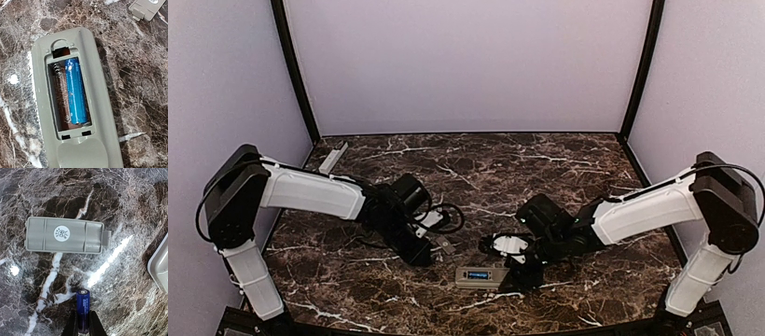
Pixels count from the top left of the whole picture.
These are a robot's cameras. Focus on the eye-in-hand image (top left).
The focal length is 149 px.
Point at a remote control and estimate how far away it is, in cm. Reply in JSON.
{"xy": [78, 140], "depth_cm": 8.5}
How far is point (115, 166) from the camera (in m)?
0.09
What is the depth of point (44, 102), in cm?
9.2
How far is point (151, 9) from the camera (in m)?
0.11
